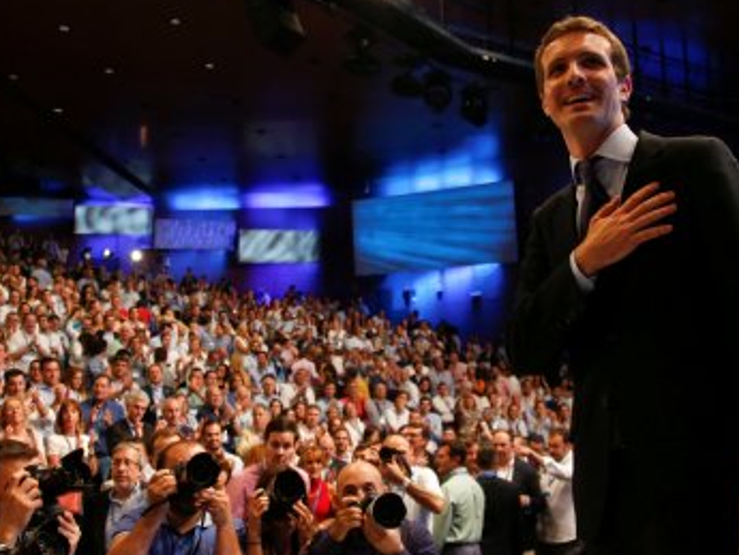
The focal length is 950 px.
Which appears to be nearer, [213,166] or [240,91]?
[240,91]

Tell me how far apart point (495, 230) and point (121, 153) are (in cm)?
656

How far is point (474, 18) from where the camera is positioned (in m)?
10.4

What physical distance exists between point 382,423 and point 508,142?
20.3 ft

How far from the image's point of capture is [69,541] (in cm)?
189

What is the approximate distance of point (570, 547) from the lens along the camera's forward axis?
6.76 metres

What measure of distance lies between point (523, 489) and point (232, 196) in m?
12.2

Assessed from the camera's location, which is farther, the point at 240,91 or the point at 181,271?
the point at 181,271

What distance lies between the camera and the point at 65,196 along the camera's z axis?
17539 mm

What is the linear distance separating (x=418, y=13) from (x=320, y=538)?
6147mm

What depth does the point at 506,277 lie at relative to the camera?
684 inches

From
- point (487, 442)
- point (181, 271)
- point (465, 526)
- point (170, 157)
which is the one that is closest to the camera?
point (465, 526)

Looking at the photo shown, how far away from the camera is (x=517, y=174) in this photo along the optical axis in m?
16.4

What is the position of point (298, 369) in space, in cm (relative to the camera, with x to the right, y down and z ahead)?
(-78, 102, 1048)

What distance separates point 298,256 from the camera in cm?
1871

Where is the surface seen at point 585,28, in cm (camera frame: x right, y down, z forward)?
(34, -39, 147)

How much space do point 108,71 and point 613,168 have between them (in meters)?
10.9

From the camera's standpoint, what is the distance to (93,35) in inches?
408

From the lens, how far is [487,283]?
1747cm

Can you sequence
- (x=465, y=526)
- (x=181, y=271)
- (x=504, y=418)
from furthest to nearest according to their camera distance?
(x=181, y=271) → (x=504, y=418) → (x=465, y=526)

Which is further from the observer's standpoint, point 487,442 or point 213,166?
point 213,166

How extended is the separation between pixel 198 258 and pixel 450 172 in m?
5.45

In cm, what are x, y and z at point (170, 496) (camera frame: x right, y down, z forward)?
(-54, 60, 259)
